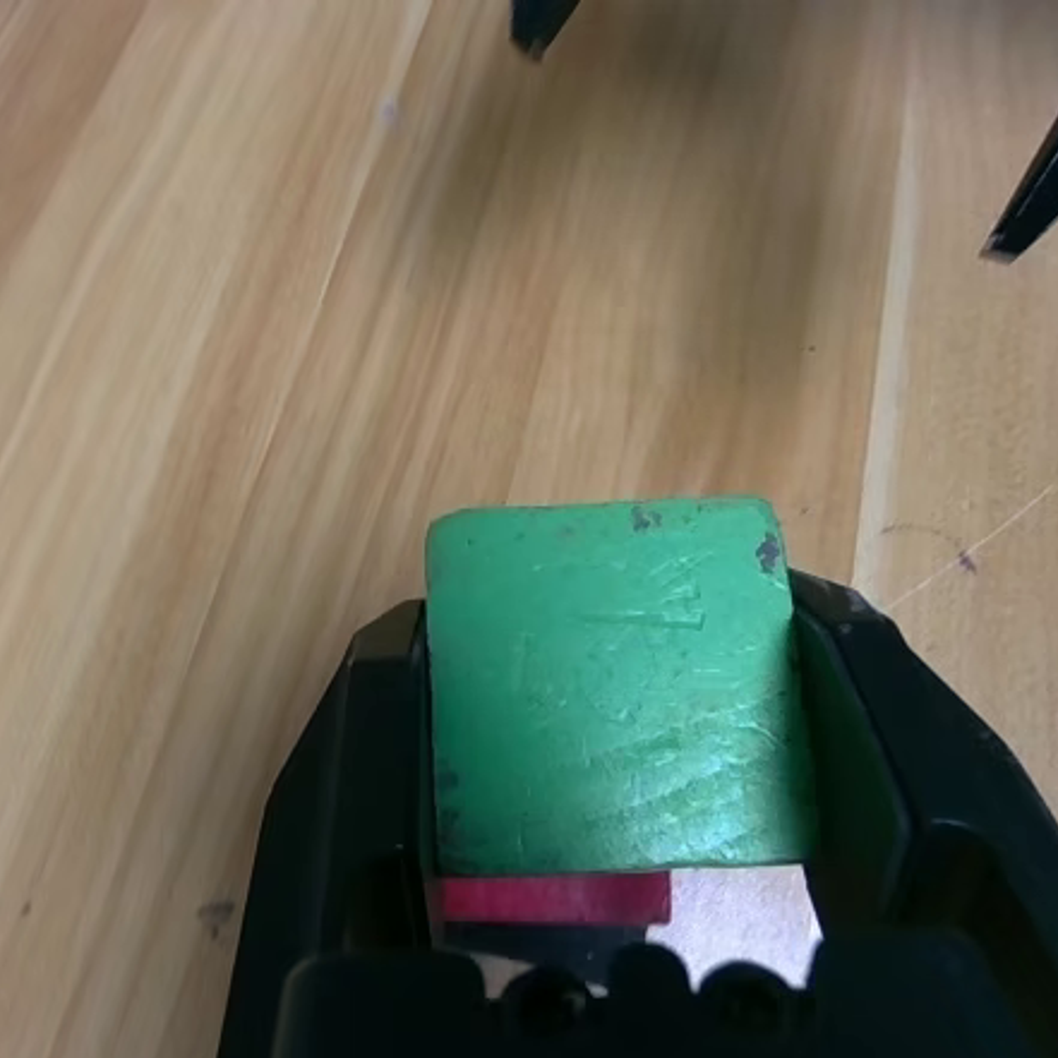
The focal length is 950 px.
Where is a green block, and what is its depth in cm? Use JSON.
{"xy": [617, 694], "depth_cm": 10.8}
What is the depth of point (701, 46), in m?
0.26
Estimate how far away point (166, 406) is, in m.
0.22
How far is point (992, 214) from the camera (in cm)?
24.6
